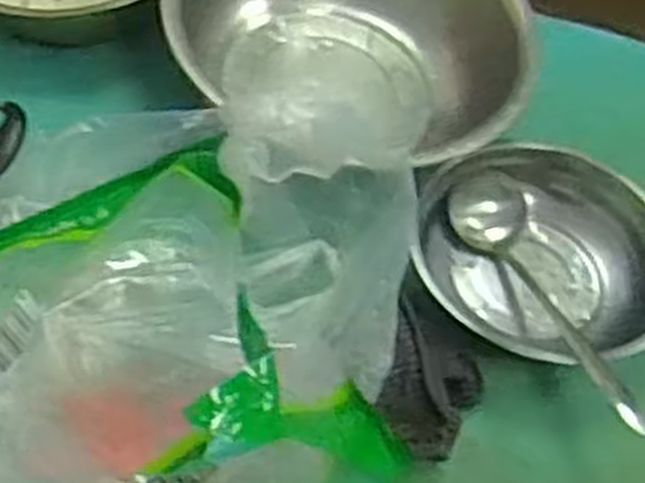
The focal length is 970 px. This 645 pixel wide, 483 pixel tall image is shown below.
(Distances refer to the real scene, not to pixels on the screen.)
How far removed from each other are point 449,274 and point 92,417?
1.141 feet

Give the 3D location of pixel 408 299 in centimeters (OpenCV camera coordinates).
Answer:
(6.7, 4.7, 80.5)

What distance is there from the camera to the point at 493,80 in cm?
99.6

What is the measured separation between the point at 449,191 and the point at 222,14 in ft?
0.935

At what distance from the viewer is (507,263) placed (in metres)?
0.932

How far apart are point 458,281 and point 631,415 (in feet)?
0.676

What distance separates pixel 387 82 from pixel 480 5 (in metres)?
0.140

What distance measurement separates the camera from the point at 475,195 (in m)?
0.928

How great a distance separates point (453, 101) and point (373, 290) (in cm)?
29.8

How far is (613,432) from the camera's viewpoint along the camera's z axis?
0.838 m

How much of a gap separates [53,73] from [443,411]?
21.09 inches

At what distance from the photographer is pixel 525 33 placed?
946 millimetres

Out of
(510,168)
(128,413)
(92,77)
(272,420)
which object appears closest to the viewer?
(272,420)

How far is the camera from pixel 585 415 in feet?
2.807

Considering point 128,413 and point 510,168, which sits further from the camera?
point 510,168

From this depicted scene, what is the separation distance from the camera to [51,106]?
98.9 cm

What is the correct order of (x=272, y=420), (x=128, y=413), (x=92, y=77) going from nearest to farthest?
1. (x=272, y=420)
2. (x=128, y=413)
3. (x=92, y=77)

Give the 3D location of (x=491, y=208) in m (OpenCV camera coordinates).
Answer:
(0.151, -0.030, 0.930)

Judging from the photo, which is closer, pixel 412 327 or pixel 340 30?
pixel 412 327

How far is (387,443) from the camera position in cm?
65.6

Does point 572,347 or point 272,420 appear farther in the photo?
point 572,347

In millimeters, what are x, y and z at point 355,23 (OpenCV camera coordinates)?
(33, -232, 1066)

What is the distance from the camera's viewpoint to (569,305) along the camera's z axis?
933 mm
